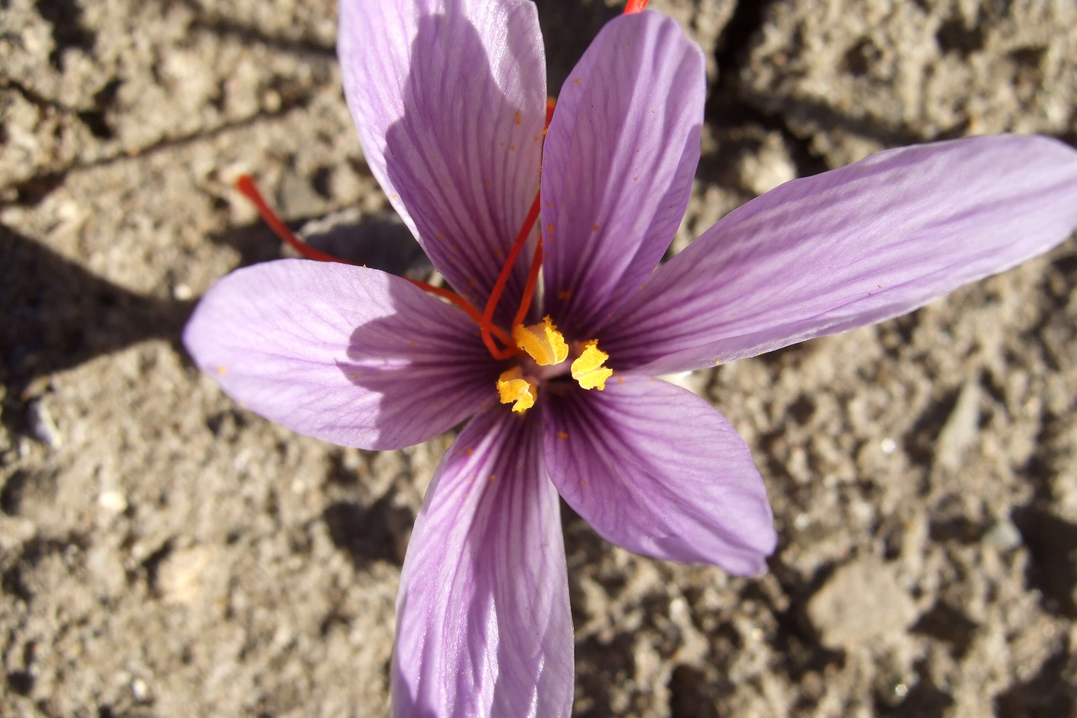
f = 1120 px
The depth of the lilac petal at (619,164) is 9.6cm.
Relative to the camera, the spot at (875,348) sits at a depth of 13.9cm.
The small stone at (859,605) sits 13.5cm from the camera.
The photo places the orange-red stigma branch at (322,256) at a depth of 12.2cm.
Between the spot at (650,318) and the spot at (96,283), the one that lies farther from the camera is the spot at (96,283).
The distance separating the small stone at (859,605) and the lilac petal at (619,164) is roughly 6.8cm.
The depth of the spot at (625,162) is 9.6cm.
